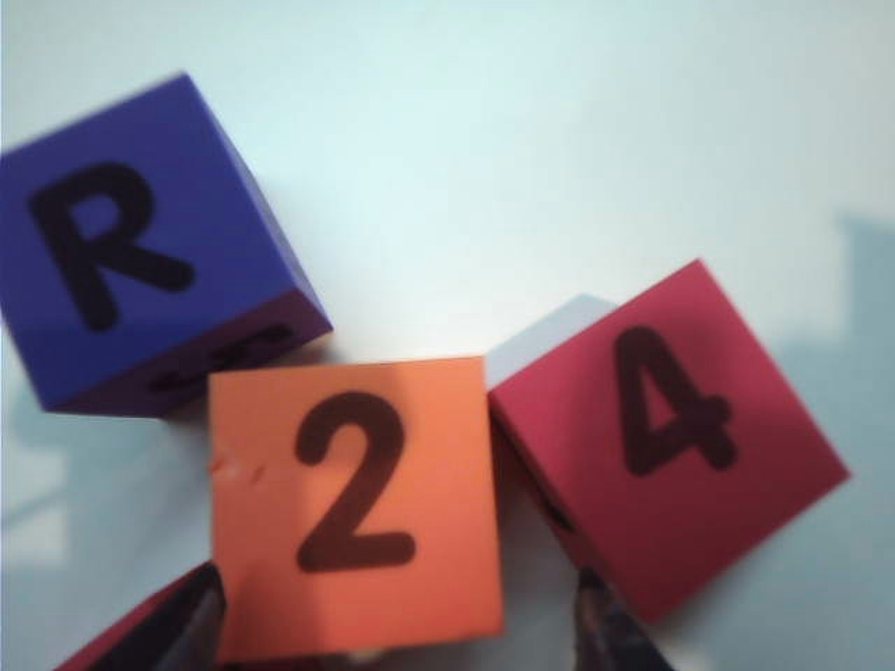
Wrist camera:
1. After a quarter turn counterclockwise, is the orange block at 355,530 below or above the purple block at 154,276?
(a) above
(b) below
(a) above
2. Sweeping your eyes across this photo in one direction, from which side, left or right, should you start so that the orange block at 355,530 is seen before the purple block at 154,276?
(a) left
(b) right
(b) right
